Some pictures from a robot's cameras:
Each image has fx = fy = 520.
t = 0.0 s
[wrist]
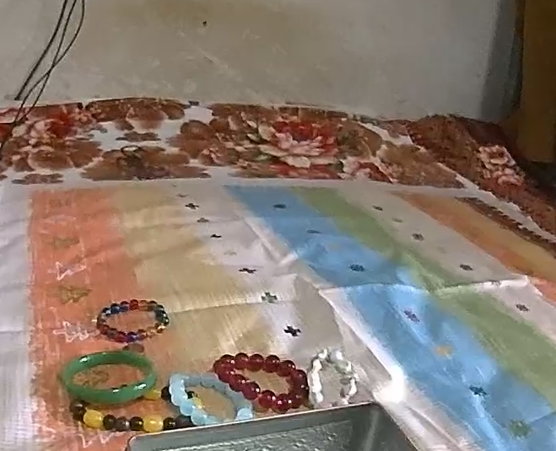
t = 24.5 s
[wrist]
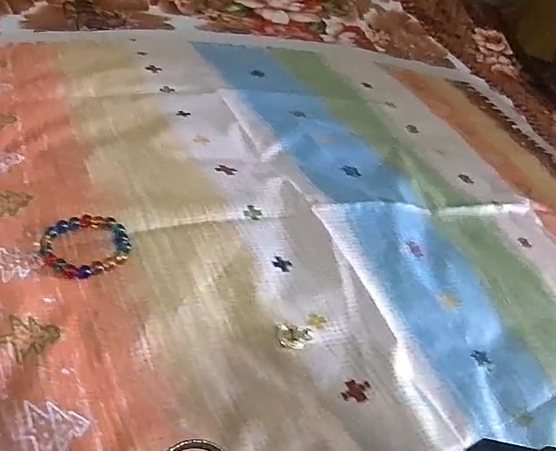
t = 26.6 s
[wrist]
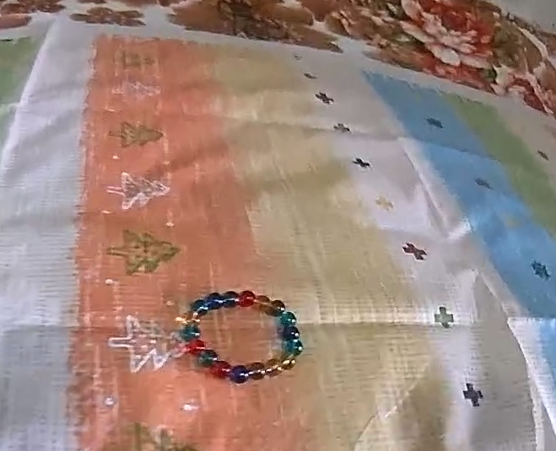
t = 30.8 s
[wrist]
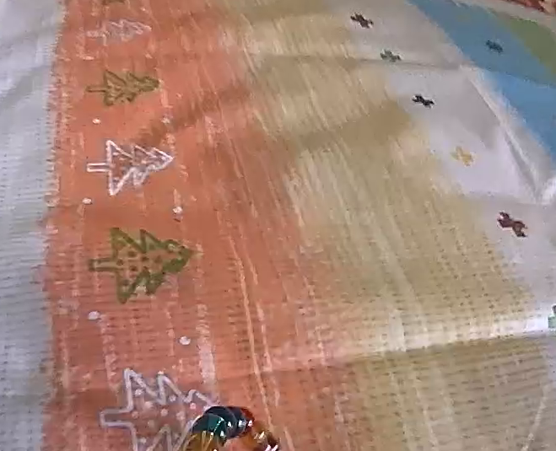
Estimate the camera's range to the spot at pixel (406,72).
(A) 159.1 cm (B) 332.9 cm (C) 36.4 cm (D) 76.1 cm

C

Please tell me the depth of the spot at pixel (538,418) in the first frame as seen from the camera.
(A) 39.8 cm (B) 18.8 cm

A

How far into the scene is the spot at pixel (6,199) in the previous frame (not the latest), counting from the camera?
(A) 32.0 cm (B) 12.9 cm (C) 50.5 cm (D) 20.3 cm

A

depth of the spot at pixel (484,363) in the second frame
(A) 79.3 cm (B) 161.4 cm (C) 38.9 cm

C

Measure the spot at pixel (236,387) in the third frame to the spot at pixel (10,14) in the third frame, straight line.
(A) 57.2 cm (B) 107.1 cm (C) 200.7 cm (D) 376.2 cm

A

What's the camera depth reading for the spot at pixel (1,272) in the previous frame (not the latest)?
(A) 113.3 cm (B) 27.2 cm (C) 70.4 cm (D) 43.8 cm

B

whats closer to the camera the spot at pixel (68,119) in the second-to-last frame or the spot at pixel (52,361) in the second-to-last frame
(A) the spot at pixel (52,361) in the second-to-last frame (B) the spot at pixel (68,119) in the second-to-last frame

A

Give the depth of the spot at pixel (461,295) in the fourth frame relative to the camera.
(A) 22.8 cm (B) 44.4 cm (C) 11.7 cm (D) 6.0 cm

A

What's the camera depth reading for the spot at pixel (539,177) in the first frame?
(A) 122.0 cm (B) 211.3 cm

A

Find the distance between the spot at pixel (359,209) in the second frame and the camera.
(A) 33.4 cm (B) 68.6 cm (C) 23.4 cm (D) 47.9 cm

D

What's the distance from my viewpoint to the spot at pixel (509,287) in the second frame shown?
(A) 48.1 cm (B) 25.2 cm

A

